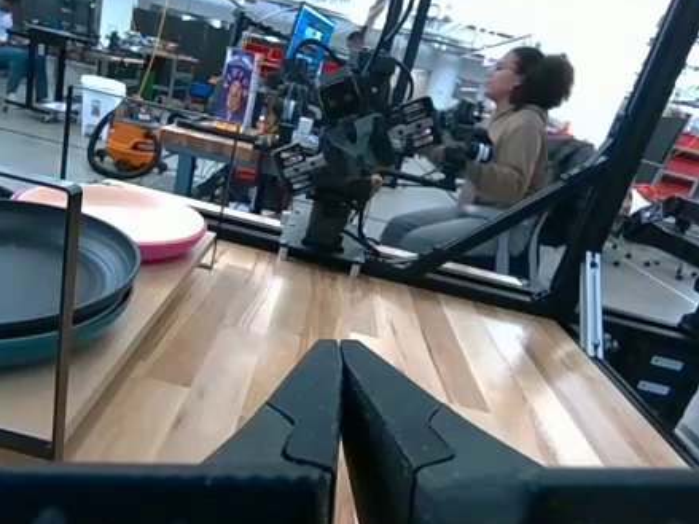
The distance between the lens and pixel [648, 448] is 51.2 cm.
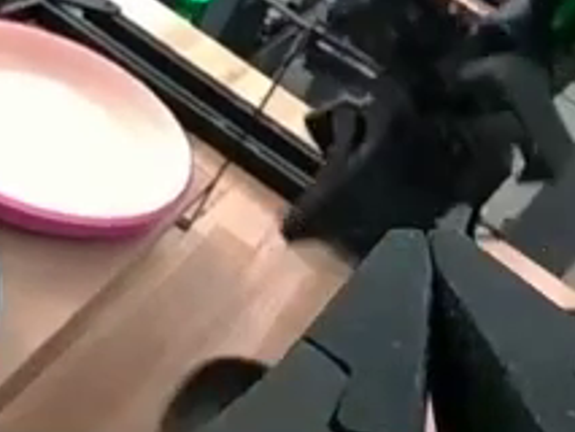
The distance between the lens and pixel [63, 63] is 60.3 cm.
